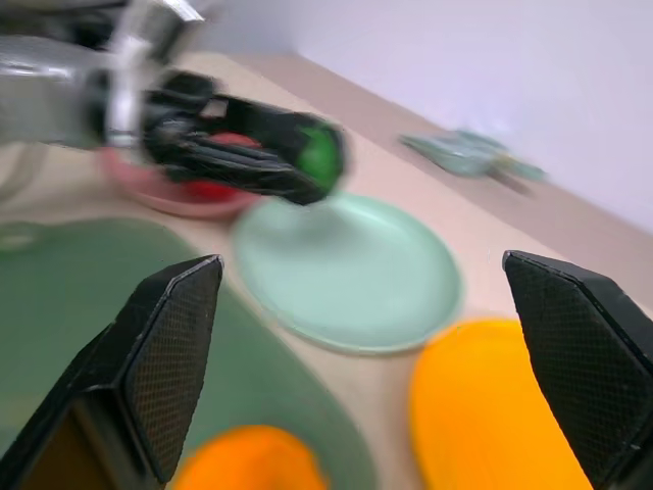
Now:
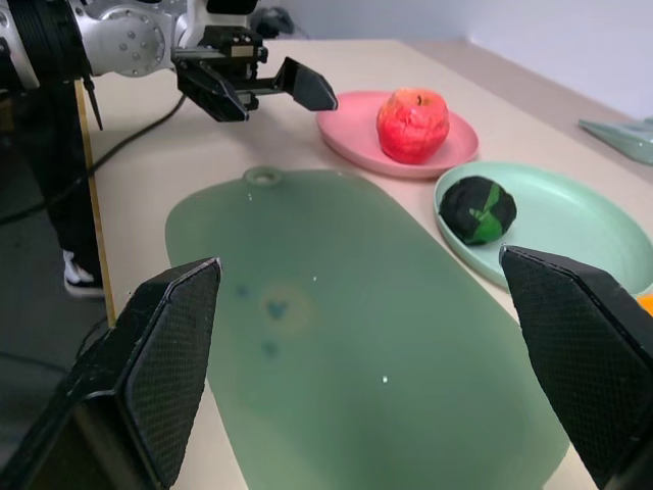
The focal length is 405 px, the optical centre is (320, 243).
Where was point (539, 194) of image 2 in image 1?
[356, 220]
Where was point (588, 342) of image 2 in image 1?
on the gripper
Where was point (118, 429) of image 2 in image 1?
on the gripper
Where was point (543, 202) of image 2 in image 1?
[360, 228]
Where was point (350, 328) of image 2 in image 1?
hidden
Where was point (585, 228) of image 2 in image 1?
[399, 253]
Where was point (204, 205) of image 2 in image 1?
out of view
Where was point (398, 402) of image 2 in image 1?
out of view
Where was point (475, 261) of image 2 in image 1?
[278, 315]
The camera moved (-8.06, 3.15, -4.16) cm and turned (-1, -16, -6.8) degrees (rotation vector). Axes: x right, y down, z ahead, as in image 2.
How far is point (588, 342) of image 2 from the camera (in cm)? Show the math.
Same point in image 1: it moves with the camera, so can't triangulate
Estimated depth ≈ 6.9 cm
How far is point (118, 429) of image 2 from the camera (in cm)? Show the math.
Same point in image 1: it moves with the camera, so can't triangulate
Estimated depth ≈ 5.7 cm
